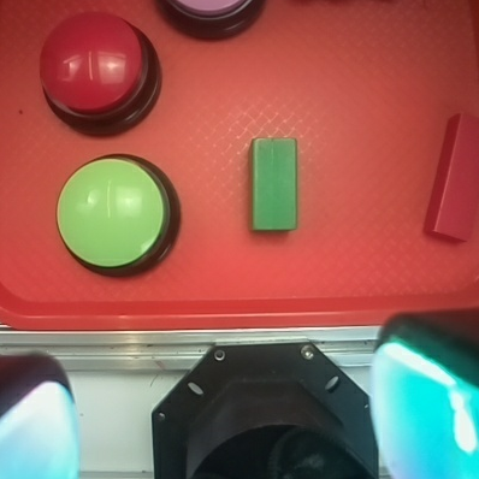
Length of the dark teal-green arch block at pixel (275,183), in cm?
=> It's 6.0 centimeters long.
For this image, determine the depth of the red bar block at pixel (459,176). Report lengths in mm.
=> Looks like 277 millimeters.
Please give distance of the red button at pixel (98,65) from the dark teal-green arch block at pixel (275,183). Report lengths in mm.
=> I'd say 138 millimeters.
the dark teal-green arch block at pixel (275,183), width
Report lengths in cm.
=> It measures about 3.0 centimeters.
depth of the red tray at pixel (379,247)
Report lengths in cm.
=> I'd say 28.8 centimeters.
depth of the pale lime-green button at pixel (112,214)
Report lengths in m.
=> It's 0.255 meters away.
